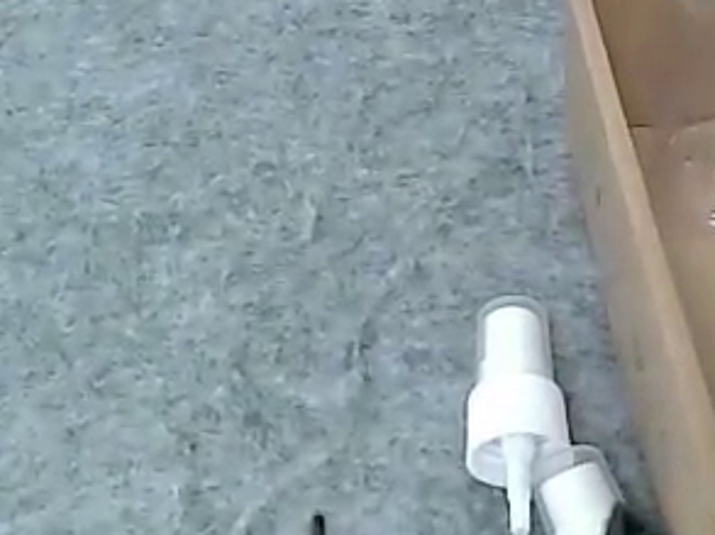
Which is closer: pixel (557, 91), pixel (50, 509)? pixel (50, 509)
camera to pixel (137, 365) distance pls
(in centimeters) 28.2
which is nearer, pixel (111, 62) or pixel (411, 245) pixel (411, 245)
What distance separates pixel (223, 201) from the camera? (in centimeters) 31.4
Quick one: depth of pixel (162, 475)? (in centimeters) 26.1
